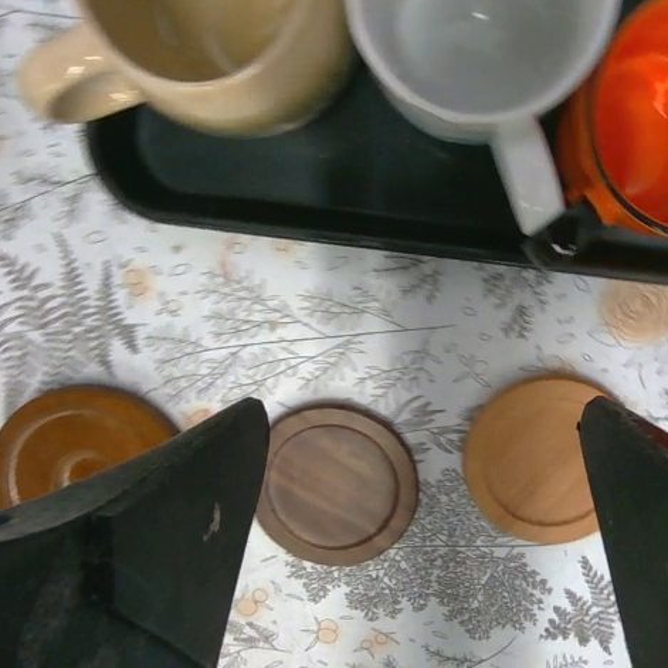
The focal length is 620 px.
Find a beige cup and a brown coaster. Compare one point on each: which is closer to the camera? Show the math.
Beige cup: at (227, 54), depth ≈ 27.2 cm
Brown coaster: at (339, 484), depth ≈ 32.0 cm
Comparison: 27.2 < 32.0
Answer: beige cup
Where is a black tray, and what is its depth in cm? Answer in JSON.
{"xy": [348, 182], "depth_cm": 29.5}
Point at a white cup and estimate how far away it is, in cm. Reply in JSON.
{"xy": [481, 54], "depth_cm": 28.0}
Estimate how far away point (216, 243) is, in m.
0.304
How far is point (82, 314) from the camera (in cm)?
31.3
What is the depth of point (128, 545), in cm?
8.2
